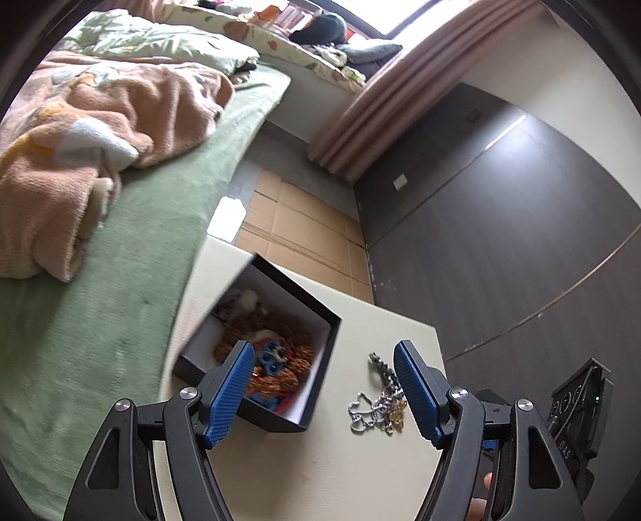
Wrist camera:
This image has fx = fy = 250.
- Checking: how far is the dark wall at (500,240) from the cream table at (360,472)?
- 0.839 m
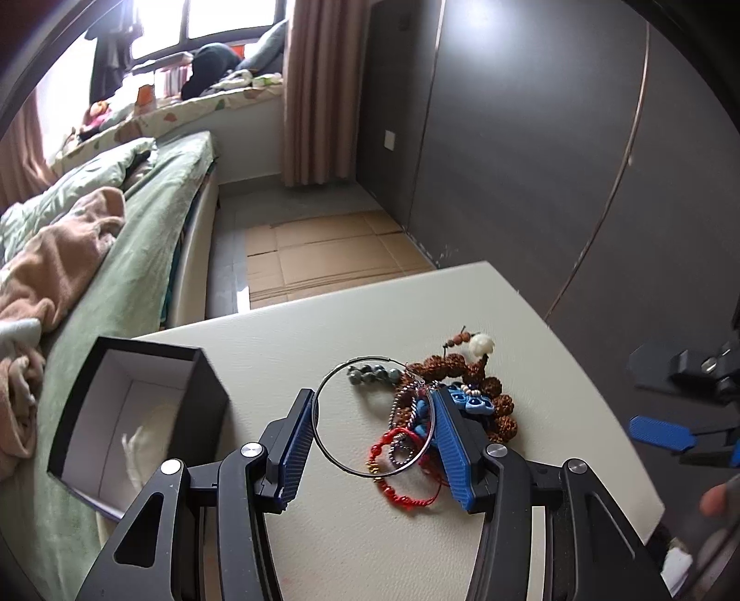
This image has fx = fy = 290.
- Checking: how far is pixel (246,495) from pixel (137,246)?
- 0.472 m
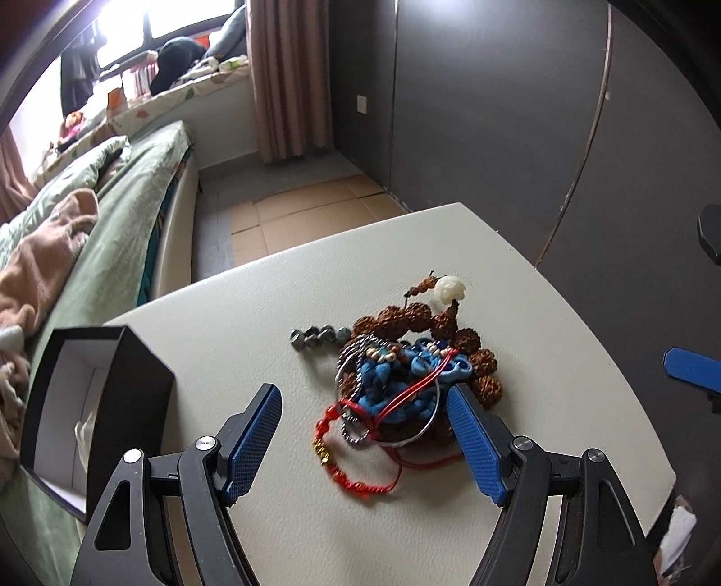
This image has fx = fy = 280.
- Checking: how far is pixel (275,530) from the white table at (541,293)?
- 0.248 m
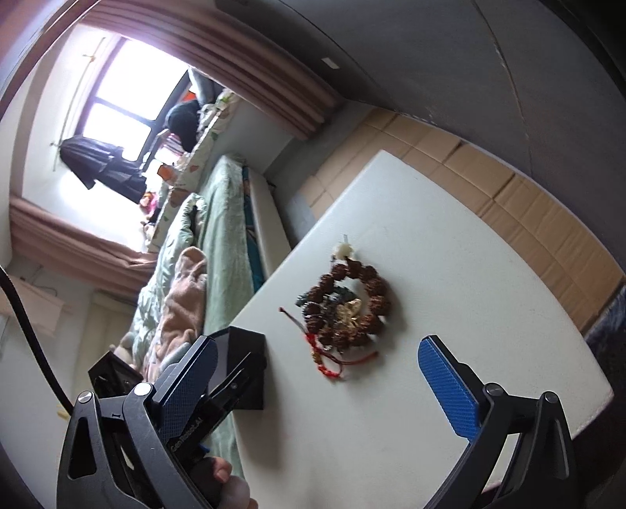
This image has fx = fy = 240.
- Checking: how far is pixel (117,285) from the jewelry at (344,309)?
- 2.466 m
